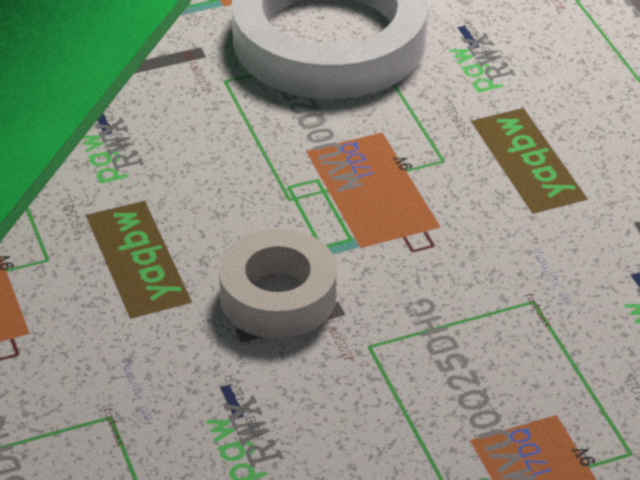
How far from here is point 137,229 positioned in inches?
39.70

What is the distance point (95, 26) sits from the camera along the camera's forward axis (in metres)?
1.112

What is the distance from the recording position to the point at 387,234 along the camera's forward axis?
39.64 inches

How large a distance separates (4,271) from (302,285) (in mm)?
152

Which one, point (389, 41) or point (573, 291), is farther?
point (389, 41)

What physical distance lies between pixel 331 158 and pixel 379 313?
0.383 ft

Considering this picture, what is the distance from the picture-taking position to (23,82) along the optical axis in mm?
1076

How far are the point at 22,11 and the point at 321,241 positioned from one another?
0.244m

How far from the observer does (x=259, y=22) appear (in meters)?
1.095

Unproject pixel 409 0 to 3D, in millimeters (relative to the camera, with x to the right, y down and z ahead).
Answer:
(50, -134, 1110)

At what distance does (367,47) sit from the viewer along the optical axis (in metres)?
1.079

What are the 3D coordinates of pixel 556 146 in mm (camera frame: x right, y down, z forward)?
(126, -50, 1057)

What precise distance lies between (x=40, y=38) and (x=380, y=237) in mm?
238

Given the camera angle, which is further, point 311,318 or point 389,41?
point 389,41

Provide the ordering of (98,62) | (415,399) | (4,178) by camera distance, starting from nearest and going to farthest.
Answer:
(415,399), (4,178), (98,62)

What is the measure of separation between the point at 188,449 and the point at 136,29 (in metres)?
0.301

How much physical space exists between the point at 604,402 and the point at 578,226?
0.394 feet

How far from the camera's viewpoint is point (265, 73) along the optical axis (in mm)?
1089

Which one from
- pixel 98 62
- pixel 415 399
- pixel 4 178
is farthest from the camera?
pixel 98 62

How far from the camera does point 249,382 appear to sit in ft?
3.060

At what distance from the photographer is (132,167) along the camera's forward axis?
104.3 centimetres

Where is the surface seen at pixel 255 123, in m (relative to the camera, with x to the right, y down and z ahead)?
(-0.035, -0.063, 1.070)

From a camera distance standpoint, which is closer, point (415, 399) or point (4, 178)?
point (415, 399)
